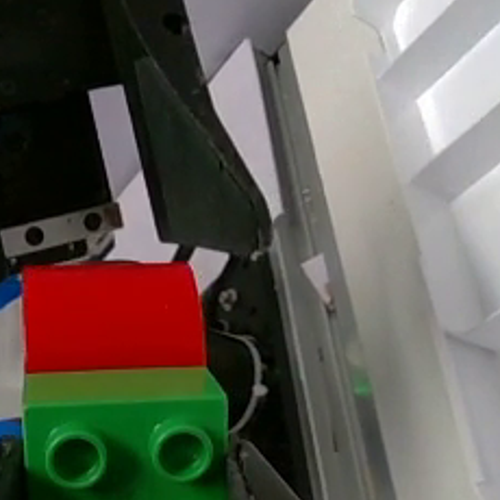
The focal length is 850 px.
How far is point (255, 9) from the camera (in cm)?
67.0
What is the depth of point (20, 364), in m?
0.490
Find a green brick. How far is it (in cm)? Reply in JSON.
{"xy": [125, 490], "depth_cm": 13.2}
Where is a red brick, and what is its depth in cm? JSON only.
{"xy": [107, 318], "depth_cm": 15.0}
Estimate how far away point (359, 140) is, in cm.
53.5
